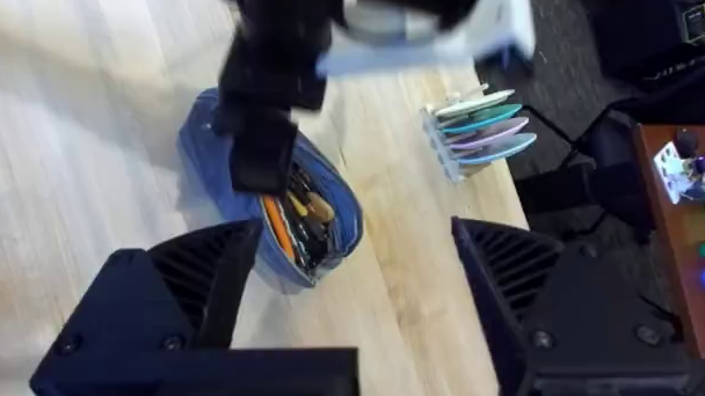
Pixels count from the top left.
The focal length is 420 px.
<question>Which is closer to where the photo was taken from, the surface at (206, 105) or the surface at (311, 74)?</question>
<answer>surface at (311, 74)</answer>
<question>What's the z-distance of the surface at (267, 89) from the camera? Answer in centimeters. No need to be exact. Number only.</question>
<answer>27</answer>
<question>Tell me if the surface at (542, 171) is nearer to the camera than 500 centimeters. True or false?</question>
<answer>True.</answer>
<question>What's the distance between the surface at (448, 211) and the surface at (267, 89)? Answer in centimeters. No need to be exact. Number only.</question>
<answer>43</answer>
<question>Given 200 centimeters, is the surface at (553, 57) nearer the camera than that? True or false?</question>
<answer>False.</answer>
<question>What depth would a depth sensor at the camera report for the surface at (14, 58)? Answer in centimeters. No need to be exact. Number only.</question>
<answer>40</answer>
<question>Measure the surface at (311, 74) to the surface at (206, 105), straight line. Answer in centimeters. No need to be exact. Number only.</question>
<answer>18</answer>
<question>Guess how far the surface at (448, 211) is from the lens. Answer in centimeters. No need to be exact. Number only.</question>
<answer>64</answer>
